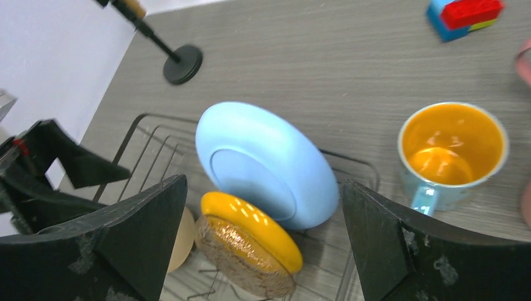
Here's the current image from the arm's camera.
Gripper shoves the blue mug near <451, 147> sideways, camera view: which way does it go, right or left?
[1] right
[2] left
[1]
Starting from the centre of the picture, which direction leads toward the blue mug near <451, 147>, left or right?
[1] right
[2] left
[1]
